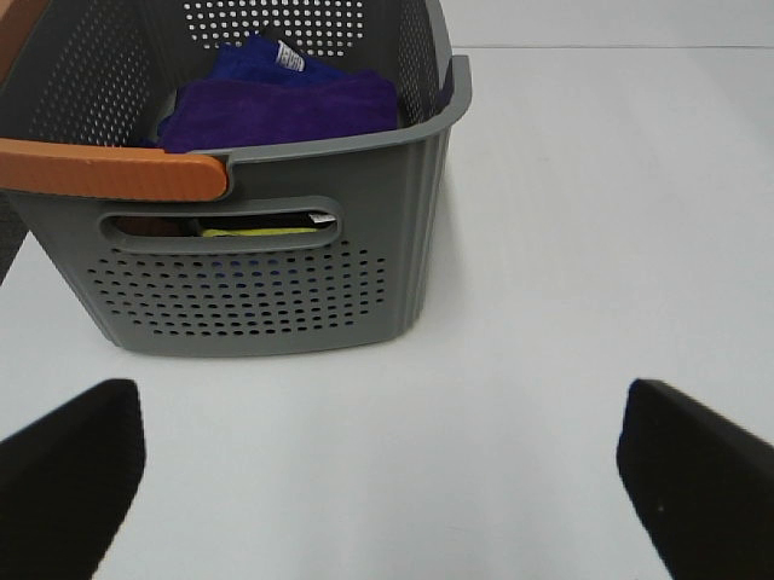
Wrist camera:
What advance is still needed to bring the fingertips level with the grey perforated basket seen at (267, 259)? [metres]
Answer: 0.203 m.
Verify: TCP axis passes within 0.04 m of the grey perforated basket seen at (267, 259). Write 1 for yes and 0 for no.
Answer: 0
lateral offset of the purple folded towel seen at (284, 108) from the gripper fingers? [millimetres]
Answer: 72 mm to the left.
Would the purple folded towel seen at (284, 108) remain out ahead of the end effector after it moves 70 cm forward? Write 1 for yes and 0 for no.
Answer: 0
